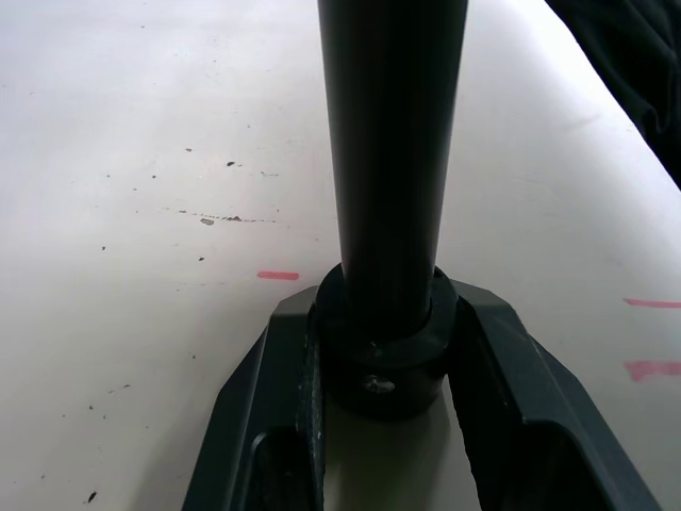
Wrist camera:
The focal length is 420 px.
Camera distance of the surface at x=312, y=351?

7.0 centimetres

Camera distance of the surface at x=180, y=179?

13.9 centimetres

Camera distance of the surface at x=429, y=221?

6.1 centimetres

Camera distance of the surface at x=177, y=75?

17.5 centimetres

